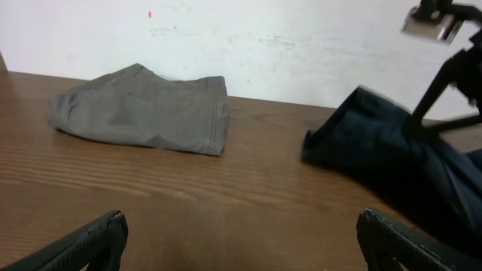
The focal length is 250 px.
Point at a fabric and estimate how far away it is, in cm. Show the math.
Location: (131, 108)
Edge pixels: (57, 95), (228, 116)
Size in pixels = sqrt((228 - 57)^2 + (116 - 95)^2) = 172 px
Real size: about 28.7 cm
Depth = focal length * real size / size in pixels = 250 * 28.7 / 172 = 41.7 cm
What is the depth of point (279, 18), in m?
0.511
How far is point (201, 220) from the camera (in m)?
0.288
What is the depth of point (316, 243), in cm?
28.2
